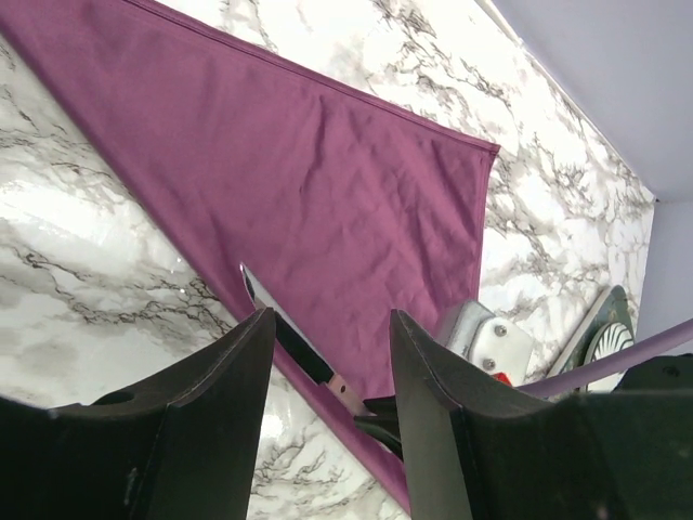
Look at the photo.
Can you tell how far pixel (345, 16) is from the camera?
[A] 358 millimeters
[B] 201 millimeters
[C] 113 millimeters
[A]
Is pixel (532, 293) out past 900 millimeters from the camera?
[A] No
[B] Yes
[A]
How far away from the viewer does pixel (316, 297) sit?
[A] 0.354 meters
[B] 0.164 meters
[A]
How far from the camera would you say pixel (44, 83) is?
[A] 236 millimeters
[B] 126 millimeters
[A]
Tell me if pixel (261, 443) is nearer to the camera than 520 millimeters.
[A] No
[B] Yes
[B]
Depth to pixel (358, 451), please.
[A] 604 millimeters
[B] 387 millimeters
[B]
